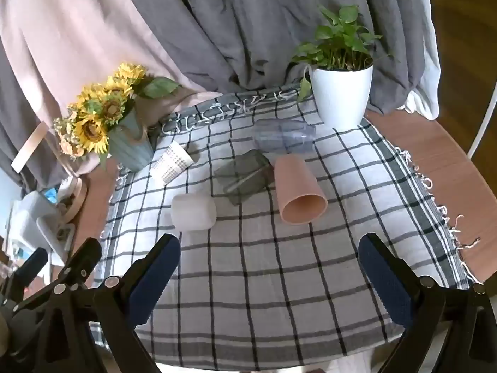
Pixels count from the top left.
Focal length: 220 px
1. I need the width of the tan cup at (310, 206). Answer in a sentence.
Side to side, the width of the tan cup at (310, 206) is about 6.5 centimetres.
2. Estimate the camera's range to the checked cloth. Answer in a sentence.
Measured from the camera, the checked cloth is 28.6 centimetres away.
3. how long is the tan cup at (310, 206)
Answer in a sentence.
The length of the tan cup at (310, 206) is about 11.9 centimetres.
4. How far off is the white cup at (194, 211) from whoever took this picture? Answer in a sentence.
The white cup at (194, 211) has a depth from the camera of 33.9 centimetres.
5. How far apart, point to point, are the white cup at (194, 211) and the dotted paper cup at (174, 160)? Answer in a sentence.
Going straight from the white cup at (194, 211) to the dotted paper cup at (174, 160) covers 16.4 centimetres.
